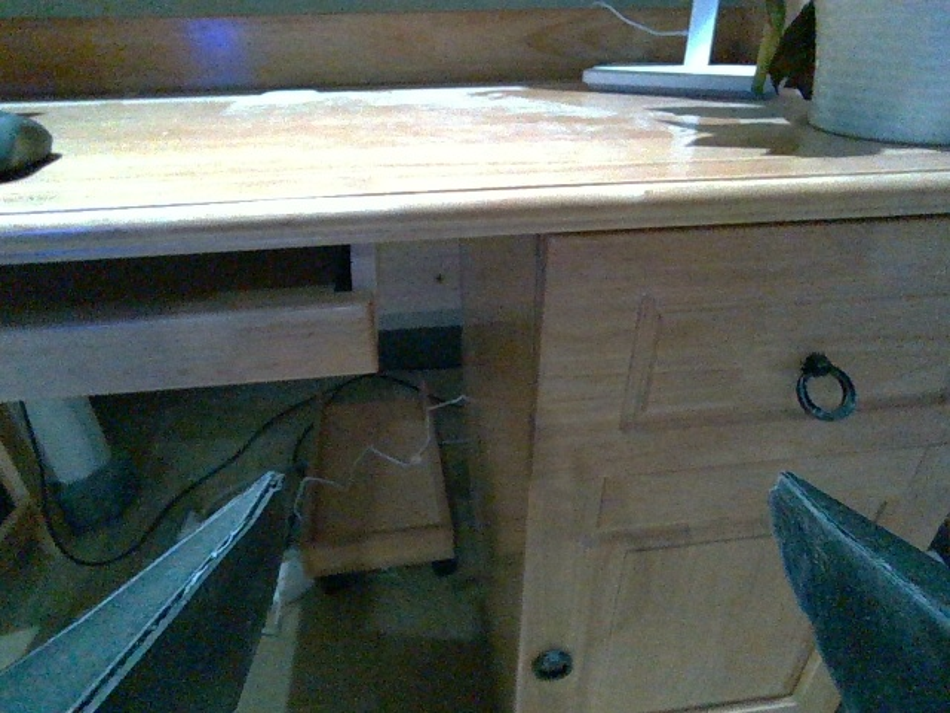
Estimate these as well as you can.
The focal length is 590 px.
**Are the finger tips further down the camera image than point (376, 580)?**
No.

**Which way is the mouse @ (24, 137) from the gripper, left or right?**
That's left.

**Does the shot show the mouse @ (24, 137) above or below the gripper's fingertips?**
In the shot, the mouse @ (24, 137) is above the gripper's fingertips.

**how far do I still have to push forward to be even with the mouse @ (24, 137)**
Around 314 mm forward.

